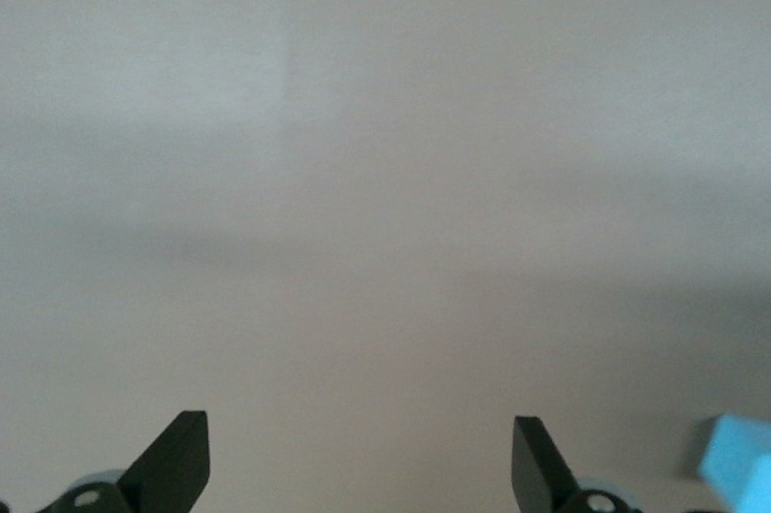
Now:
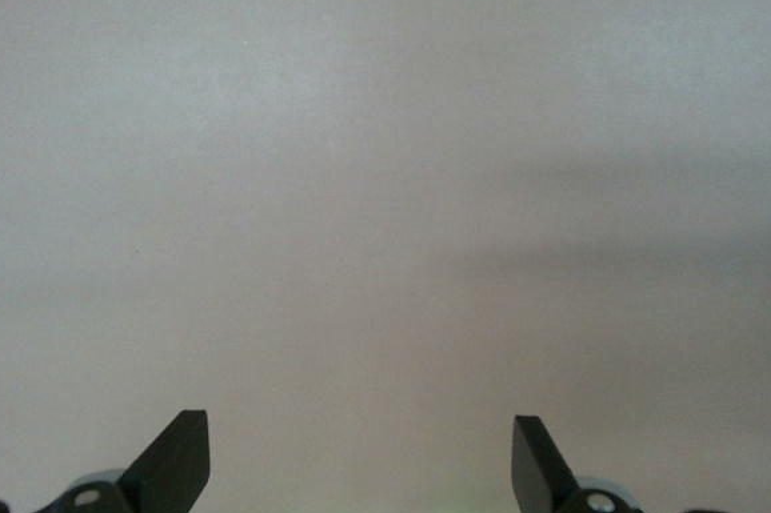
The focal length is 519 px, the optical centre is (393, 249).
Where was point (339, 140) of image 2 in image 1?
[139, 203]
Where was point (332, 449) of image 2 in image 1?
out of view
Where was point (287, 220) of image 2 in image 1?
[77, 284]
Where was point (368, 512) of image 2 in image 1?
out of view
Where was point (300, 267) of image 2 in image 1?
[90, 338]
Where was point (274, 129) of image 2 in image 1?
[67, 180]
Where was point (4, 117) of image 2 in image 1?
out of view
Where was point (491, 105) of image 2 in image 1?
[315, 190]
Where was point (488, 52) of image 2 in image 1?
[316, 127]
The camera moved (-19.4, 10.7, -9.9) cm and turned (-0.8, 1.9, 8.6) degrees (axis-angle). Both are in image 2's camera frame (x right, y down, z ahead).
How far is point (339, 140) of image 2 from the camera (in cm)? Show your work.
Same point in image 1: (139, 203)
Lens distortion: small
Without the rotation = (139, 203) rotated by (0.8, -1.9, -8.6) degrees = (112, 235)
Shift in x = 112 − 339 = -227 px
Pixels from centre = 112 − 393 = -281 px
Depth = (focal length × move right − pixels from centre × move ahead) / shift = (519 × (-19.4) − (-281) × (-9.9)) / (-227) = (-10068.6 − 2781.9) / (-227) = -12850.5 / (-227) = 56.6 cm
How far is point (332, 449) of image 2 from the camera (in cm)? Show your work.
Same point in image 1: out of view, so can't triangulate
Estimated depth ≈ 65.9 cm
